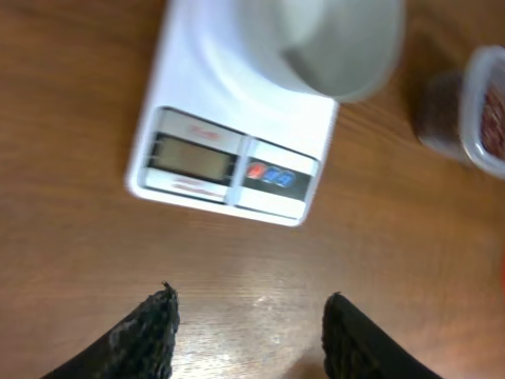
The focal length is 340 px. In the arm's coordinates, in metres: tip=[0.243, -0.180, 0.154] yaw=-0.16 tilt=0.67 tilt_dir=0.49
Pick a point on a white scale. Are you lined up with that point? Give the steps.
White scale: at (233, 135)
Going straight down, the gripper lands at: (125, 222)
Error right in the image ≈ 0.071 m
Error up in the image ≈ 0.062 m
Image right, in the arm's axes = (cos(yaw), sin(yaw)) = (cos(-0.16), sin(-0.16)) = (0.987, -0.159)
Image up, in the arm's axes = (-sin(yaw), cos(yaw)) = (0.159, 0.987)
Move = error right × image right + error up × image up = 0.071 × (0.987, -0.159) + 0.062 × (0.159, 0.987) = (0.080, 0.050) m
Target = tip + move = (0.243, -0.180) + (0.080, 0.050) = (0.323, -0.130) m
Distance to move = √(0.080² + 0.050²) = 0.094 m
Lined up (within 0.02 m)? 0.094 ≥ 0.02, so no
